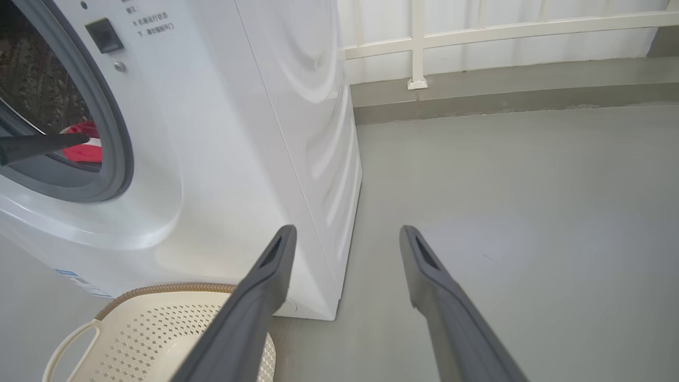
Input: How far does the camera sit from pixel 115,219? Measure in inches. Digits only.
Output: 14.3
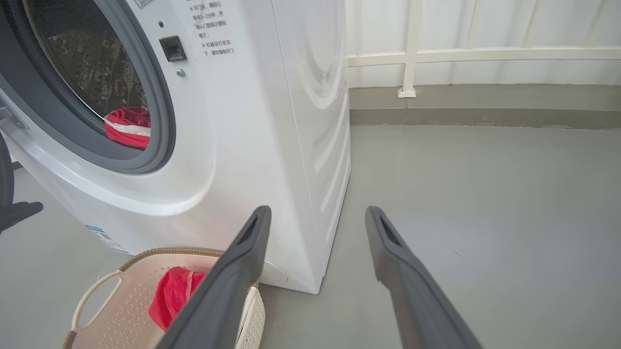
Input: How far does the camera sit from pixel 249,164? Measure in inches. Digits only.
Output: 10.9
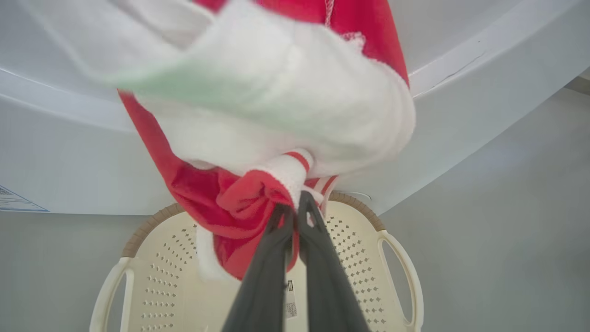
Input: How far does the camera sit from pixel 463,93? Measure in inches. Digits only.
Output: 6.8
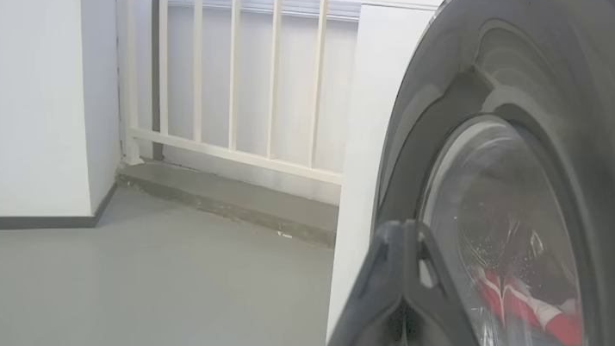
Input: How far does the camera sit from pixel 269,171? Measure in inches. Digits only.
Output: 66.1
